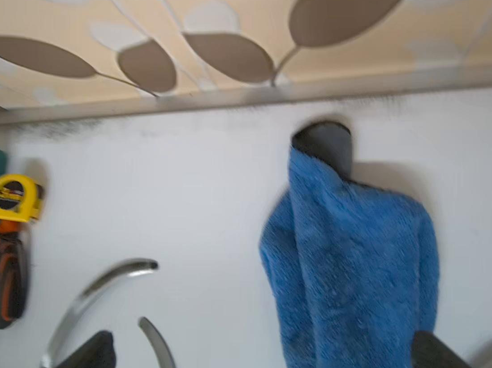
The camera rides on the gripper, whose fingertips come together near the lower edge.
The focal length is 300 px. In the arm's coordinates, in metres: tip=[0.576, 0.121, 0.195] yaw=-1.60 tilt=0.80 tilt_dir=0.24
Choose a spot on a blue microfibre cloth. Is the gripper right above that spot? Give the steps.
Blue microfibre cloth: at (348, 243)
Going straight down, the gripper lands at: (314, 306)
Error right in the picture ~ 0.029 m
Error up in the picture ~ 0.045 m
Picture right, in the arm's axes = (cos(yaw), sin(yaw)) = (cos(-1.60), sin(-1.60)) = (-0.029, -1.000)
Picture up, in the arm's axes = (-sin(yaw), cos(yaw)) = (1.000, -0.029)
Move = error right * picture right + error up * picture up = 0.029 * (-0.029, -1.000) + 0.045 * (1.000, -0.029) = (0.044, -0.030) m
Goal = tip + move = (0.576, 0.121) + (0.044, -0.030) = (0.620, 0.091) m
Distance to move = sqrt(0.044**2 + (-0.030)**2) = 0.053 m
Lined up (within 0.02 m)? 0.053 >= 0.02, so no
